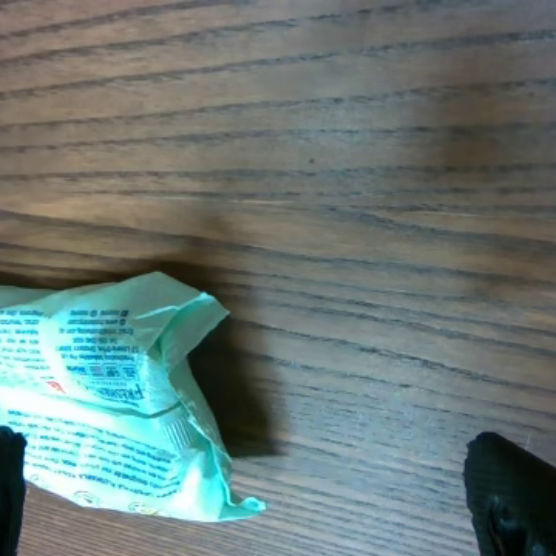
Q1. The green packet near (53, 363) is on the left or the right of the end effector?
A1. left

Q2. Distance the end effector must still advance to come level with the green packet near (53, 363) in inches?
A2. roughly 1.5 in

